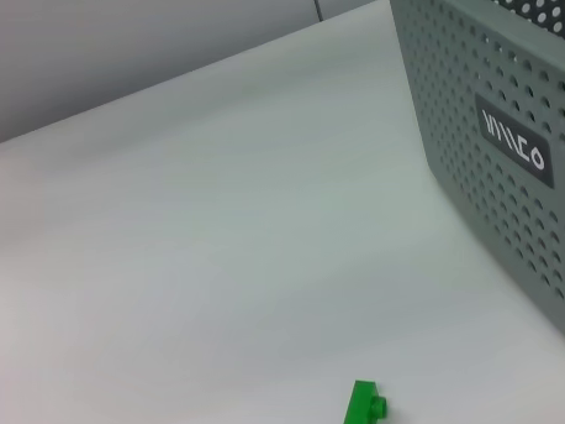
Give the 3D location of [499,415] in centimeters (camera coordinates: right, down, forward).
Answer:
(9.1, 8.5, 31.3)

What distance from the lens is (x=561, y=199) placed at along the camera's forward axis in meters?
0.27

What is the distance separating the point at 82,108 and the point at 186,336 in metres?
0.38

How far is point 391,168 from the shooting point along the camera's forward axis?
47.5cm

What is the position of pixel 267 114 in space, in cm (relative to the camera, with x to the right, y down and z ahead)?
(-1.2, -7.6, 58.1)

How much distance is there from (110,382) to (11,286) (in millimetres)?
135

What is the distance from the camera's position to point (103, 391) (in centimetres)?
39.7

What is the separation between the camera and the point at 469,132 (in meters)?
0.33

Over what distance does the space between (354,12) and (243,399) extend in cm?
43.3

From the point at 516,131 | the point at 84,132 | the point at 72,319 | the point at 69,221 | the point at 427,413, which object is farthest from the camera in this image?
the point at 84,132

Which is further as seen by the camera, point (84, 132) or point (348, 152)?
point (84, 132)

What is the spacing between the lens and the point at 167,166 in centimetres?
56.3

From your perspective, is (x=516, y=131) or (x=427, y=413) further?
(x=427, y=413)

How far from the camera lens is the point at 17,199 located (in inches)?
23.15

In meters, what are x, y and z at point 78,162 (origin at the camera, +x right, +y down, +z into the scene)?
(-0.162, -0.039, 0.608)

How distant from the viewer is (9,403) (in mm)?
412

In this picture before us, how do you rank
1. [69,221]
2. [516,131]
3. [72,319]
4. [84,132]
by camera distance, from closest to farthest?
[516,131], [72,319], [69,221], [84,132]

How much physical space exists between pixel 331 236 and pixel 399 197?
4.9 centimetres

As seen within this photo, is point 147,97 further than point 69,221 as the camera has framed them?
Yes

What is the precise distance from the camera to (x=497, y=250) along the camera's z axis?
364 mm

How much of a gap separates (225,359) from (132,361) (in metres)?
0.05

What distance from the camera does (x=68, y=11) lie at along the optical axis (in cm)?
66.8

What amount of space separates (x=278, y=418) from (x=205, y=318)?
8.8 cm
